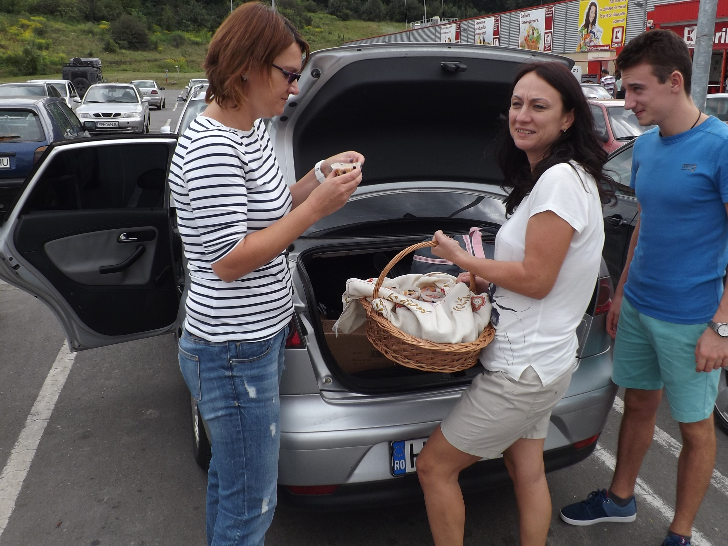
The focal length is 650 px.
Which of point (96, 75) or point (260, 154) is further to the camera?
point (96, 75)

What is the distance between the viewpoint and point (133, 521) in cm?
267

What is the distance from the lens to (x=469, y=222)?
3.01 metres

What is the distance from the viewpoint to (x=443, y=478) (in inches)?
77.6

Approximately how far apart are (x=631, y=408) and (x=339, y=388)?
1.17 metres

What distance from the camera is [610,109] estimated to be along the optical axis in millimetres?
7954

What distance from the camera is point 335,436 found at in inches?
83.2

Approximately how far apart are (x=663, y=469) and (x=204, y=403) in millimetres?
2356

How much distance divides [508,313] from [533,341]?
103mm

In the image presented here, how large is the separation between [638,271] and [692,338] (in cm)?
30

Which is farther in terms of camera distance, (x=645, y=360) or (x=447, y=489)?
(x=645, y=360)

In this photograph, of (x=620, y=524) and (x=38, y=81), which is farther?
(x=38, y=81)

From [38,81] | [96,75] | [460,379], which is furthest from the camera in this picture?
[96,75]

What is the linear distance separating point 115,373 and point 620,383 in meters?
3.08

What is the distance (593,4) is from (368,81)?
3023cm

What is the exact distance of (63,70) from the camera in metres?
35.3

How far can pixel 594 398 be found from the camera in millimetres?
2395

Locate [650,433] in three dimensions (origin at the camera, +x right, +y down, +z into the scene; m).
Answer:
(1.12, 0.63, 2.53)

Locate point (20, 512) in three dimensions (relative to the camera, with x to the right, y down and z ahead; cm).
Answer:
(-144, 100, 274)

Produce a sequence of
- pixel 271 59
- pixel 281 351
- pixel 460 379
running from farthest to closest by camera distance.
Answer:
pixel 460 379 → pixel 281 351 → pixel 271 59

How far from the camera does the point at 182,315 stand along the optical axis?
2.70 meters

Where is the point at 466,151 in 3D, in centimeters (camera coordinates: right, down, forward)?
(50, -59, 316)

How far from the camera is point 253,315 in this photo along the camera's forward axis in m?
1.64
